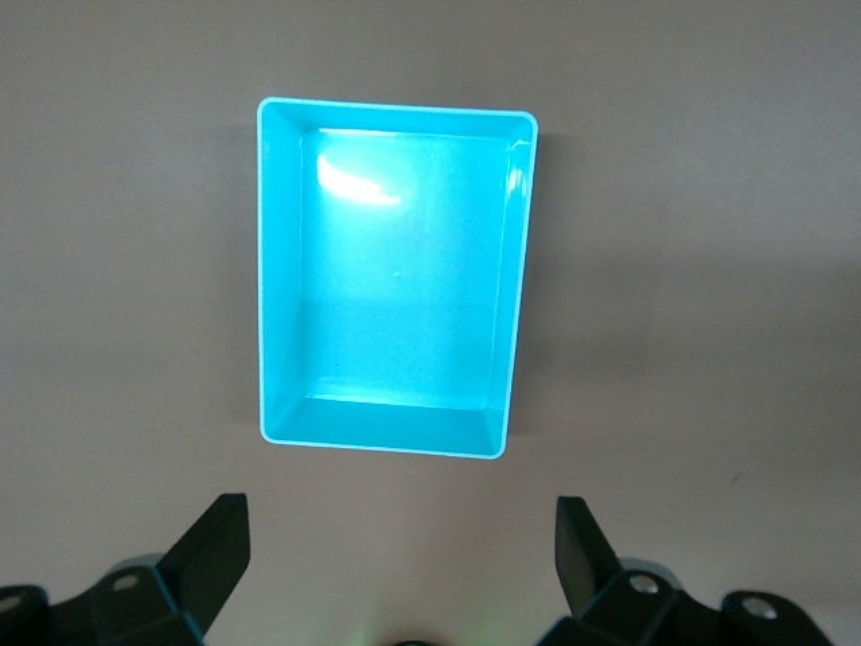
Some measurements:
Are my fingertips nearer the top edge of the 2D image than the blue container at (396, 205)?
no
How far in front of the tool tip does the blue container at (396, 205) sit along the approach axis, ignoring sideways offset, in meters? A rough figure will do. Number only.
0.41
